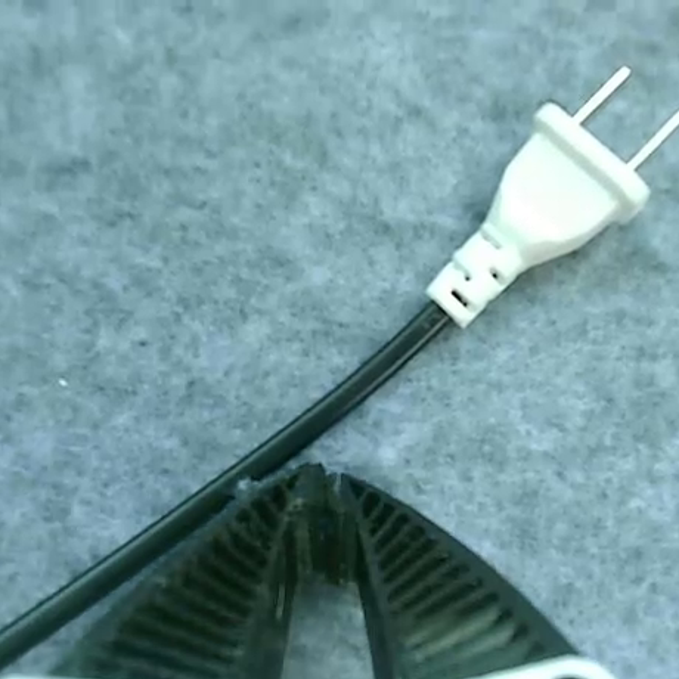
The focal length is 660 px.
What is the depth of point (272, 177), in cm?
13.0
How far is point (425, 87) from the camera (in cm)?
13.2
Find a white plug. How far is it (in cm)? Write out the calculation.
Location: (567, 188)
Endpoints: (504, 172), (600, 231)
Size in the image = sqrt((600 - 504)**2 + (231 - 172)**2) = 113 px
Physical size ~ 2.0 cm
Depth = focal length * physical size / size in the image = 660 * 2.0 / 113 = 11.7 cm
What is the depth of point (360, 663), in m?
0.122
